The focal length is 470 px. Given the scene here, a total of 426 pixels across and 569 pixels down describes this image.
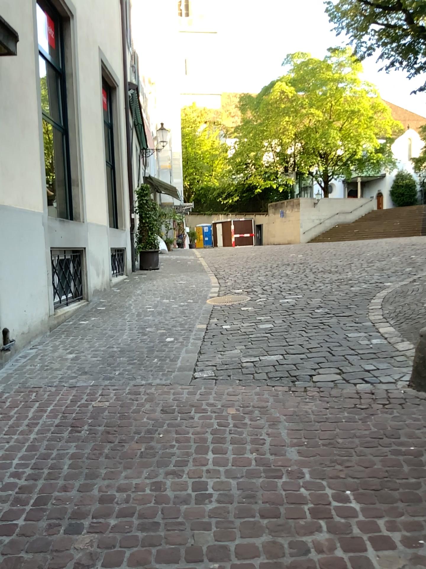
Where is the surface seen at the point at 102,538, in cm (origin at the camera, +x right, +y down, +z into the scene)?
(-47, 111, 201)

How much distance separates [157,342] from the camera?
4.92 m

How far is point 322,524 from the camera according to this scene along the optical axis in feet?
6.68

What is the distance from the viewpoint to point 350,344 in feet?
15.0

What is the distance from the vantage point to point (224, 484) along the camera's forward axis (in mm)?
2361

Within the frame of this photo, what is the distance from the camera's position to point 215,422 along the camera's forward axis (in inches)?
121

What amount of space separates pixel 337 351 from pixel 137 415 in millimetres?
2094

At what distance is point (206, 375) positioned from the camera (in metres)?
4.05

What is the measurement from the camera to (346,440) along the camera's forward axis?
2.76 metres

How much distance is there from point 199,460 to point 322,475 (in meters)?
0.66

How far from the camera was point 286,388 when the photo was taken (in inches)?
143

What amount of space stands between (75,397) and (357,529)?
7.48 feet

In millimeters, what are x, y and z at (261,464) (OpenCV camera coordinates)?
(268, 1002, 2533)

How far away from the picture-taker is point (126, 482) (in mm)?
2422

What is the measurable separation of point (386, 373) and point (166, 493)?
2.36 m

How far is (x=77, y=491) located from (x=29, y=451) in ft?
1.96

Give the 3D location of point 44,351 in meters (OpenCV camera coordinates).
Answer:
(-1.65, 0.72, 4.64)
